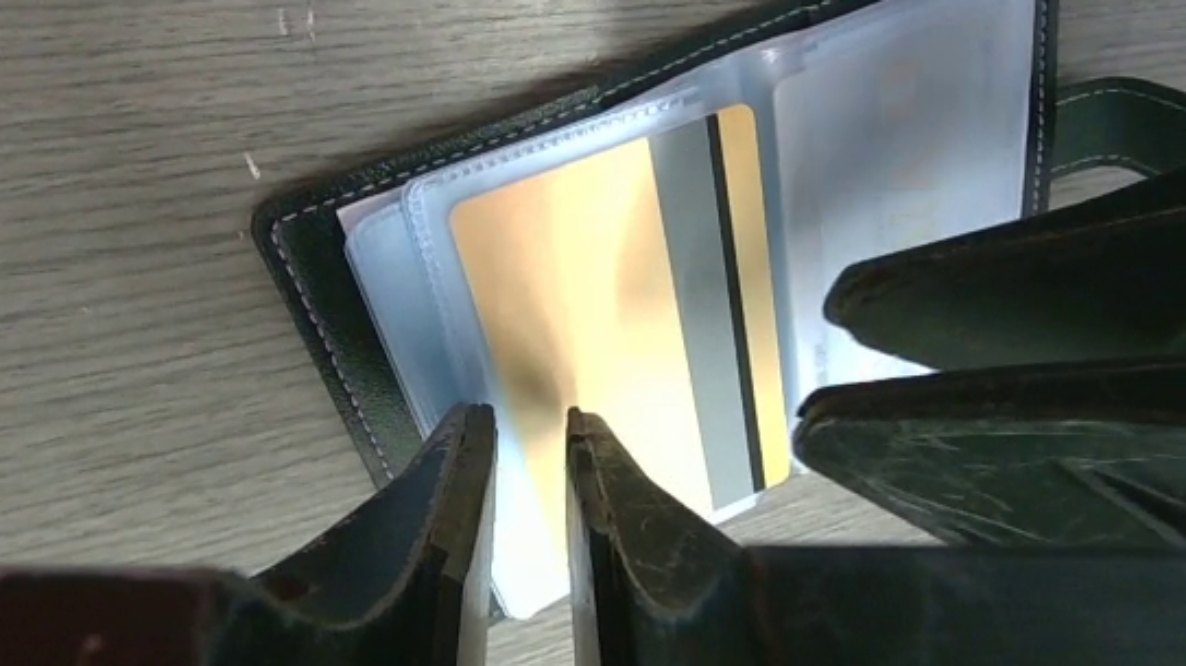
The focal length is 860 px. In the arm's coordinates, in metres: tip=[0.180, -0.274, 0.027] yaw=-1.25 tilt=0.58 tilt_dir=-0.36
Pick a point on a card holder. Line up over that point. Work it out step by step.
Card holder: at (916, 101)
Where the gripper would land: (519, 419)
Error right in the image ≈ 0.080 m
Error up in the image ≈ 0.050 m
Image right, in the arm's axes = (cos(yaw), sin(yaw)) = (cos(-1.25), sin(-1.25)) = (0.315, -0.949)
Image up, in the arm's axes = (-sin(yaw), cos(yaw)) = (0.949, 0.315)
Move = error right × image right + error up × image up = 0.080 × (0.315, -0.949) + 0.050 × (0.949, 0.315) = (0.073, -0.060) m
New position = tip + move = (0.180, -0.274) + (0.073, -0.060) = (0.253, -0.334) m
Distance to move = √(0.073² + (-0.060)²) = 0.094 m
Lined up to begin with (within 0.02 m)? 0.094 ≥ 0.02, so no
